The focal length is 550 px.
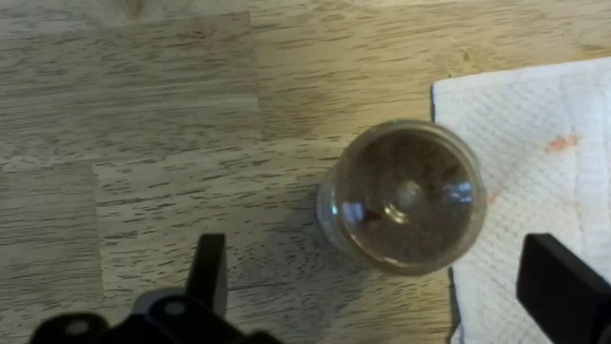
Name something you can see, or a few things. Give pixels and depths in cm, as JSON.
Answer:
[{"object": "bottle", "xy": [406, 199], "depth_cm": 15.6}]

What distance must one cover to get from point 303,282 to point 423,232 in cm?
11.0

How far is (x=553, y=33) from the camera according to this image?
27.1 centimetres

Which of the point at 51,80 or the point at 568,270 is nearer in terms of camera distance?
the point at 568,270

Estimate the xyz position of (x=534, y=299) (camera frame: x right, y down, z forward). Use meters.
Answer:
(0.063, 0.035, 0.153)

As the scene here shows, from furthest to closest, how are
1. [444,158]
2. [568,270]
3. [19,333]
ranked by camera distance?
[19,333] > [444,158] > [568,270]

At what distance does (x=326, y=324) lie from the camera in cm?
25.3

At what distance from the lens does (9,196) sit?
10.08 inches

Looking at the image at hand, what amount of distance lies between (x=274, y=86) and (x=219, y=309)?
0.150m

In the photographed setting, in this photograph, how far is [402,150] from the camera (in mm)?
158

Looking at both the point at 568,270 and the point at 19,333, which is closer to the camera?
the point at 568,270

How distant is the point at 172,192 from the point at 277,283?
0.217 ft

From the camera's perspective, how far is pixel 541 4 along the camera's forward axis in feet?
0.894

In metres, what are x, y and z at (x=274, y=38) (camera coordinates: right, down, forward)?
(-0.016, -0.065, 0.268)

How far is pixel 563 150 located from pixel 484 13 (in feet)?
0.245

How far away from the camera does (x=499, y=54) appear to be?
270 mm

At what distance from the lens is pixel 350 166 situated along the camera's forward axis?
158 mm

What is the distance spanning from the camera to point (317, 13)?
270mm
